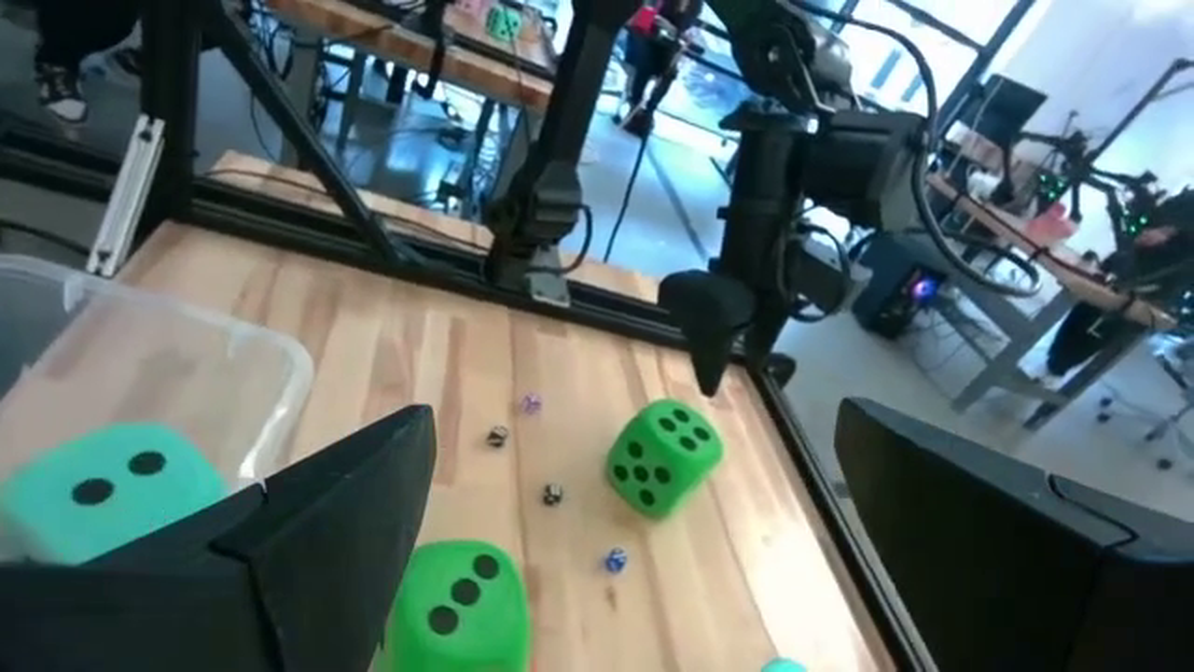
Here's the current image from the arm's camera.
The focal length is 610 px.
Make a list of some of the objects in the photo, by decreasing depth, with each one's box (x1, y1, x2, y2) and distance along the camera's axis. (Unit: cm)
1. black monitor: [957, 75, 1047, 146]; 375.7 cm
2. clear plastic bin: [0, 256, 313, 562]; 43.9 cm
3. green foam die: [382, 539, 532, 672]; 34.7 cm
4. teal foam die: [0, 424, 228, 564]; 31.0 cm

